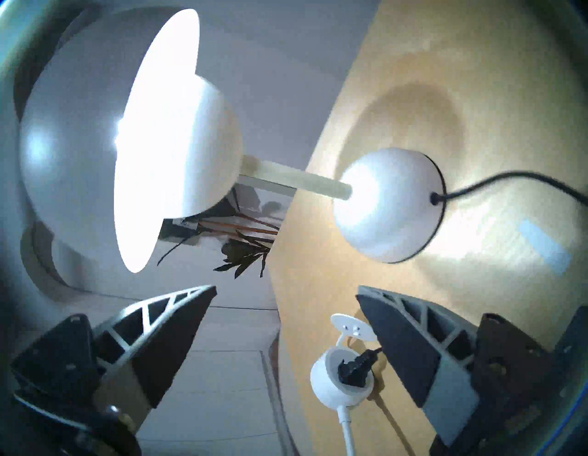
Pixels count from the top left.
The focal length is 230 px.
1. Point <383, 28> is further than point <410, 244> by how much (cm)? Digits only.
8.4
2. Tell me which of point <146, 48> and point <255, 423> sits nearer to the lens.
point <146, 48>
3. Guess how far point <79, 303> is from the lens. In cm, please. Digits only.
162.0
